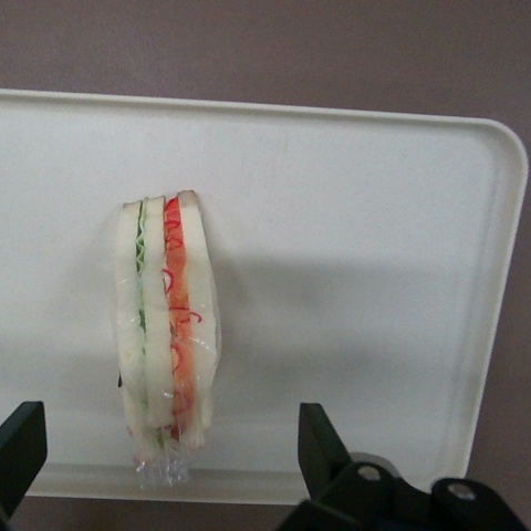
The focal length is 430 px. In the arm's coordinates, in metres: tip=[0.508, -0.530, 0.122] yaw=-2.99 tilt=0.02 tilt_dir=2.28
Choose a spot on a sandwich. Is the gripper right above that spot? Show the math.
Sandwich: pixel (166, 333)
Where the gripper would land: (181, 354)
Gap right in the image ≈ -0.008 m
Gap up in the image ≈ 0.010 m
Image right, in the arm's axes = (cos(yaw), sin(yaw)) = (cos(-2.99), sin(-2.99)) = (-0.989, -0.151)
Image up, in the arm's axes = (-sin(yaw), cos(yaw)) = (0.151, -0.989)
Move = gap right · image right + gap up · image up = -0.008 · (-0.989, -0.151) + 0.010 · (0.151, -0.989) = (0.009, -0.009) m
Target = tip + move = (0.508, -0.530) + (0.009, -0.009) = (0.517, -0.539) m
Length of the move = √(0.009² + (-0.009)²) = 0.013 m
Lined up (within 0.02 m)? 0.013 < 0.02, so yes
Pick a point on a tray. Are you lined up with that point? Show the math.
Tray: pixel (470, 221)
Where the gripper would land: (181, 354)
Gap right in the image ≈ 0.181 m
Gap up in the image ≈ 0.060 m
Image right, in the arm's axes = (cos(yaw), sin(yaw)) = (cos(-2.99), sin(-2.99)) = (-0.989, -0.151)
Image up, in the arm's axes = (-sin(yaw), cos(yaw)) = (0.151, -0.989)
Move = gap right · image right + gap up · image up = 0.181 · (-0.989, -0.151) + 0.060 · (0.151, -0.989) = (-0.170, -0.087) m
Target = tip + move = (0.508, -0.530) + (-0.170, -0.087) = (0.338, -0.617) m
Length of the move = √((-0.170)² + (-0.087)²) = 0.191 m
Lined up (within 0.02 m)? 0.191 ≥ 0.02, so no
